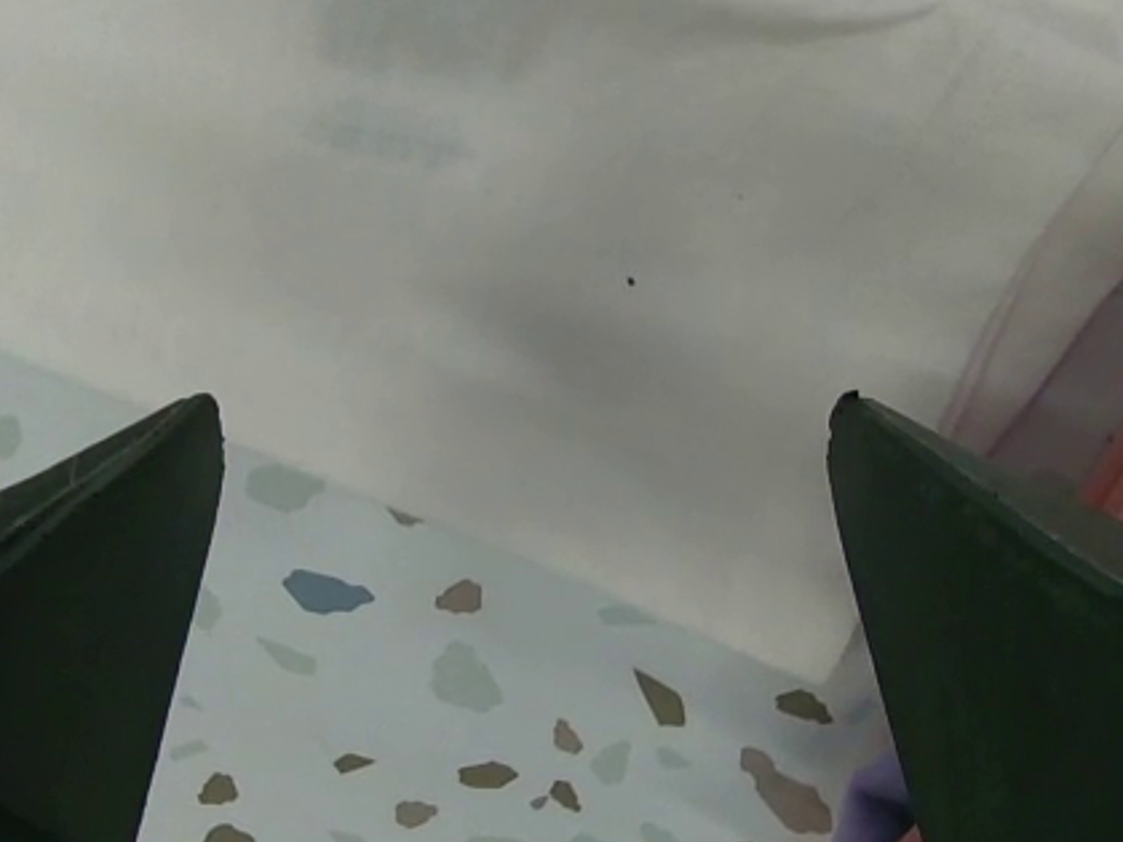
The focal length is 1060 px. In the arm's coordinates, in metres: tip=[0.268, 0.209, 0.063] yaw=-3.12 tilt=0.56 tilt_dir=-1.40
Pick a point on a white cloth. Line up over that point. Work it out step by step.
White cloth: pixel (525, 199)
Going straight down, the gripper lands at: (553, 301)
Error right in the image ~ -0.005 m
Error up in the image ~ 0.020 m
Image right, in the arm's axes = (cos(yaw), sin(yaw)) = (cos(-3.12), sin(-3.12)) = (-1.000, -0.022)
Image up, in the arm's axes = (-sin(yaw), cos(yaw)) = (0.022, -1.000)
Move = error right * image right + error up * image up = -0.005 * (-1.000, -0.022) + 0.020 * (0.022, -1.000) = (0.005, -0.020) m
Target = tip + move = (0.268, 0.209) + (0.005, -0.020) = (0.273, 0.189) m
Length of the move = sqrt(0.005**2 + (-0.020)**2) = 0.021 m
Lined up before the move (within 0.02 m)? 0.021 >= 0.02, so no
